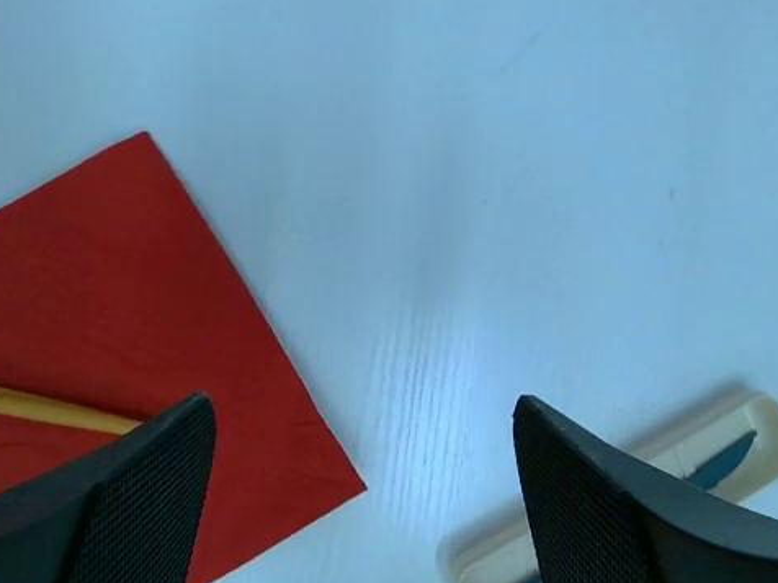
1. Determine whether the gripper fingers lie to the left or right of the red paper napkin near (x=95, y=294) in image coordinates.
right
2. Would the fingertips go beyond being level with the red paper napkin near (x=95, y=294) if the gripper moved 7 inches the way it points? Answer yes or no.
Yes.
